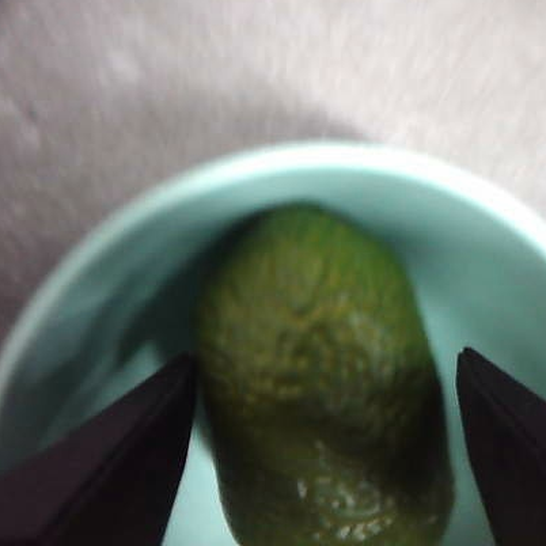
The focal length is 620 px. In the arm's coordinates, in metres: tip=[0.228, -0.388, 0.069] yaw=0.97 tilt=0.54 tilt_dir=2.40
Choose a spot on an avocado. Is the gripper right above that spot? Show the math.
Avocado: at (321, 386)
Spot straight below the gripper: (334, 369)
Error right in the image ≈ -0.003 m
Error up in the image ≈ -0.002 m
Image right, in the arm's axes = (cos(yaw), sin(yaw)) = (cos(0.97), sin(0.97)) = (0.565, 0.825)
Image up, in the arm's axes = (-sin(yaw), cos(yaw)) = (-0.825, 0.565)
Move = error right × image right + error up × image up = -0.003 × (0.565, 0.825) + (-0.002) × (-0.825, 0.565) = (0.000, -0.004) m
New position = tip + move = (0.228, -0.388) + (0.000, -0.004) = (0.228, -0.392) m
Length of the move = √(0.000² + (-0.004)²) = 0.004 m
Lined up (within 0.02 m)? 0.004 < 0.02, so yes
